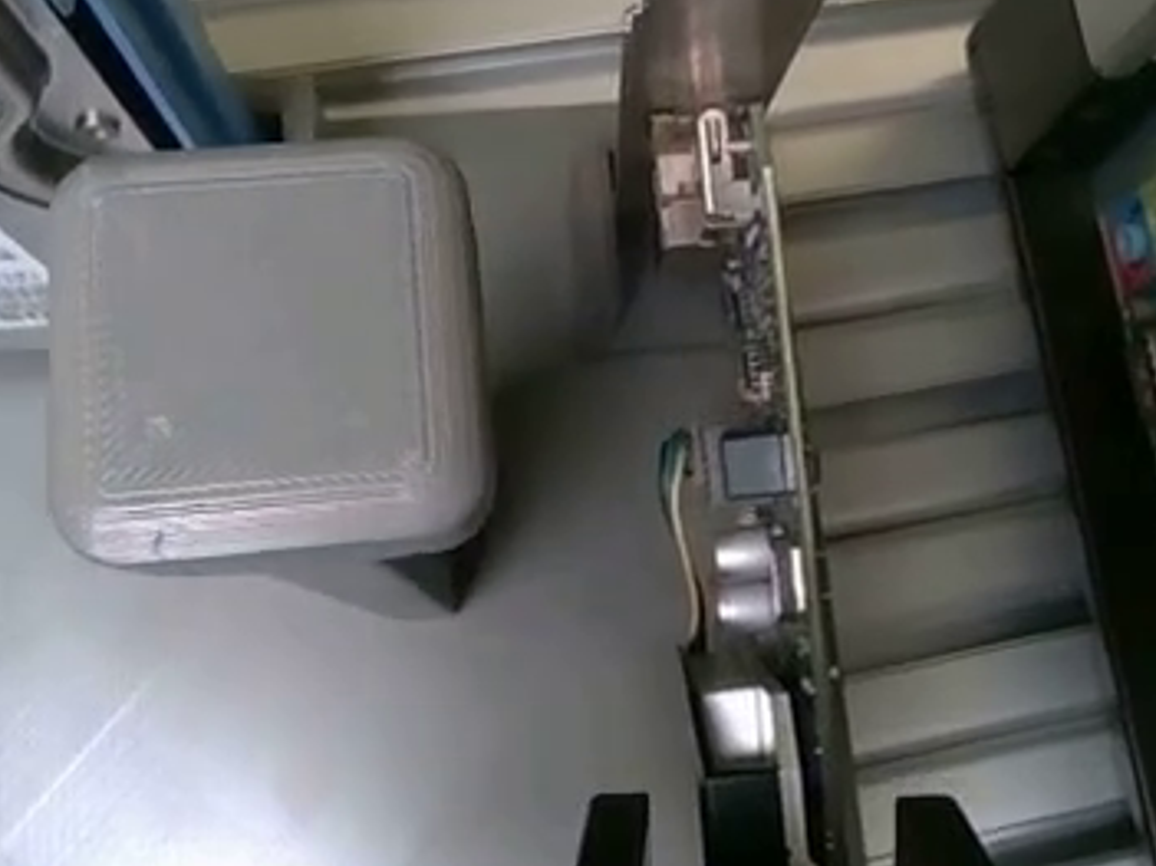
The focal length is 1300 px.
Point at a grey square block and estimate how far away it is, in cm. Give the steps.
Location: (268, 321)
Opposite edges: (54, 358), (478, 347)
Apparent size = sqrt((478 - 54)**2 + (358 - 347)**2) = 424 px
Actual size ~ 2.7 cm
Depth = focal length * actual size / apparent size = 1300 * 2.7 / 424 = 8.3 cm
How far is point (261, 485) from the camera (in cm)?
8.2
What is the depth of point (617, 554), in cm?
22.1
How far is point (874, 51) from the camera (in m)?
0.25
